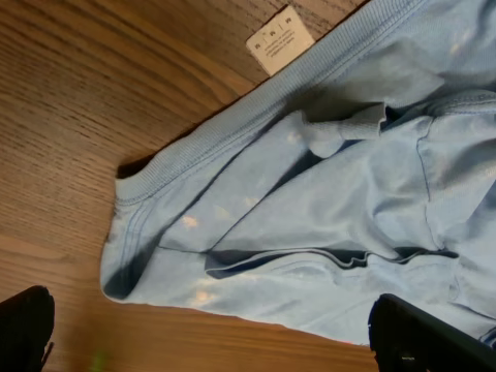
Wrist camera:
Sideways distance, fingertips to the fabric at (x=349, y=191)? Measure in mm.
right 86
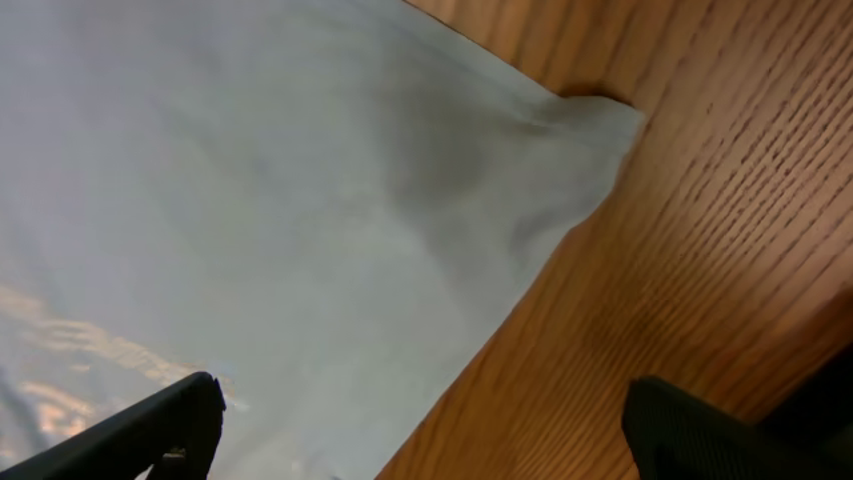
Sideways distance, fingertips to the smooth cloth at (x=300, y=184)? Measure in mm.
left 54
